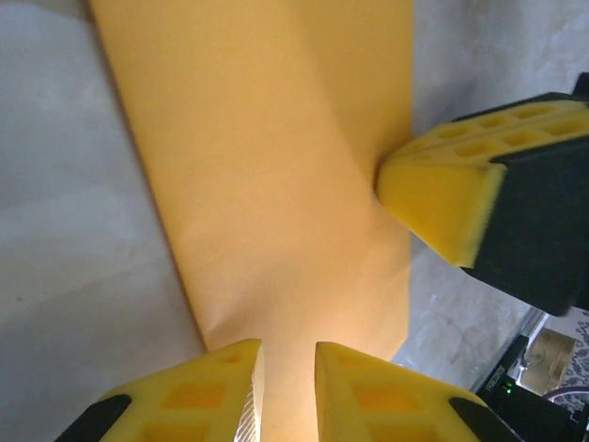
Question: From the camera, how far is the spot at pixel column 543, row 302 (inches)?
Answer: 4.4 inches, roughly.

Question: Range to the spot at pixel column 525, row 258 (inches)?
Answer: The depth is 4.2 inches.

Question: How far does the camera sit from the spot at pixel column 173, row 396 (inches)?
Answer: Roughly 2.6 inches.

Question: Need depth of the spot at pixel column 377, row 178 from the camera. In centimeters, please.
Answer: Approximately 12.9 centimeters.

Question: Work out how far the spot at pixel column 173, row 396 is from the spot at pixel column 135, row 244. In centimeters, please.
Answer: I get 3.0 centimeters.

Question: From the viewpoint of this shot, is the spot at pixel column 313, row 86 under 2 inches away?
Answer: No.

